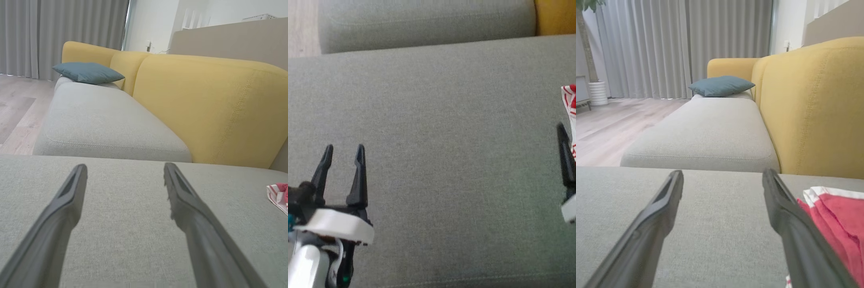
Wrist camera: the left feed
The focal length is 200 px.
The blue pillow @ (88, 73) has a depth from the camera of 159.4 cm.
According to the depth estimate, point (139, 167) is 45.6 cm from the camera.
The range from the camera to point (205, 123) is 77.9 cm.
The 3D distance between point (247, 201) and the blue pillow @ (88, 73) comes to 152.8 cm.
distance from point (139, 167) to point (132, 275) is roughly 26.1 cm
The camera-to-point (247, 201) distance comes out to 41.0 cm.
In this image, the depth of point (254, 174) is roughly 58.3 cm.
